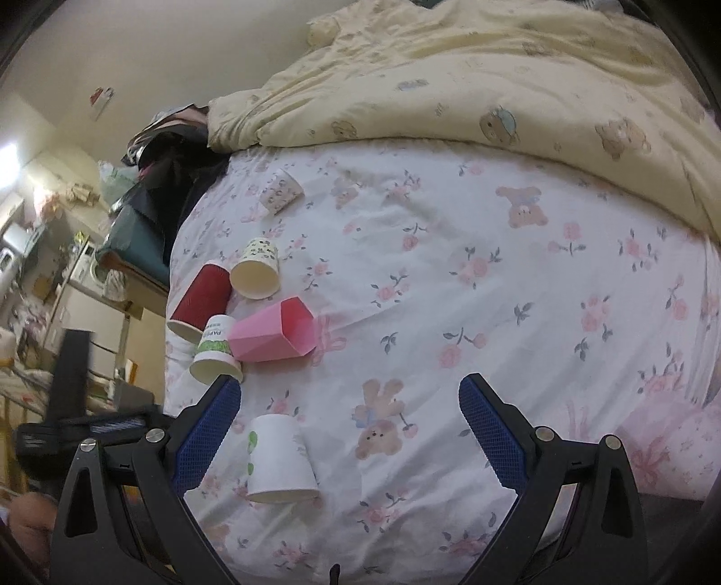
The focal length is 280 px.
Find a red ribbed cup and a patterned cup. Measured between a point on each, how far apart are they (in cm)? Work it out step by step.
Red ribbed cup: at (201, 297), depth ≈ 38.6 cm
Patterned cup: at (257, 268), depth ≈ 35.3 cm
Difference across the image ≈ 11.3 cm
Depth difference = 38.6 - 35.3 = 3.3 cm
Distance = √(difference across the image² + depth difference²) = √(11.3² + 3.3²) = 11.8 cm
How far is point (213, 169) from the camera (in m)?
0.880
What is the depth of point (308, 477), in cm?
20.7
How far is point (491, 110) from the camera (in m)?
0.244
